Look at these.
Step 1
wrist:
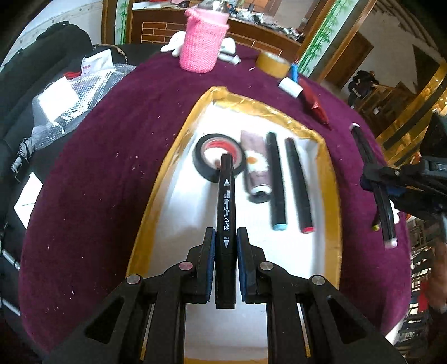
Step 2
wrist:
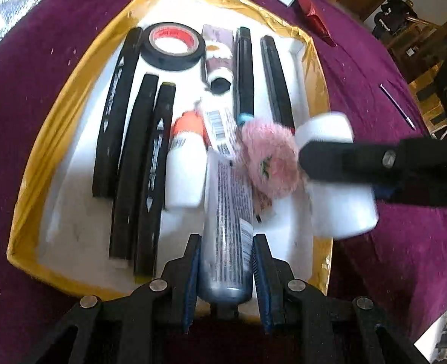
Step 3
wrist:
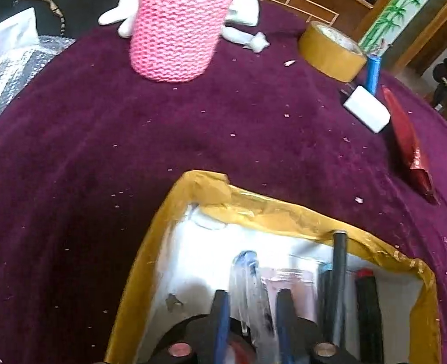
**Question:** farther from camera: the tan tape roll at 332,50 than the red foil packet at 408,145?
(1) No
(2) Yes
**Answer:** 2

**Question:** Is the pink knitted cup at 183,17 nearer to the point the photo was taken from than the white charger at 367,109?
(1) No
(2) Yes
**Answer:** 2

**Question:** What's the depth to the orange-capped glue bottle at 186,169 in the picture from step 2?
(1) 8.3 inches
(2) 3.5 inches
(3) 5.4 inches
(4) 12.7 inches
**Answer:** 3

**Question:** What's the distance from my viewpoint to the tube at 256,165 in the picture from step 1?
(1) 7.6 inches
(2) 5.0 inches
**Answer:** 1

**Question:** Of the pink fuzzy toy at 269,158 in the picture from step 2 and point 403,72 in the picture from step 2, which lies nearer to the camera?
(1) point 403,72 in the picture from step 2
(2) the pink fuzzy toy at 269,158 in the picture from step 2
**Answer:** 2

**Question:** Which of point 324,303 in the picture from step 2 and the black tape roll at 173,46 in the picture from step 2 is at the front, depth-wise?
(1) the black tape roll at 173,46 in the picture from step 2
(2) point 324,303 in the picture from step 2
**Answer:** 2

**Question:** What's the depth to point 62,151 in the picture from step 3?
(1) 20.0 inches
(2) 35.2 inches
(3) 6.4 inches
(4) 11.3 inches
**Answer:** 3

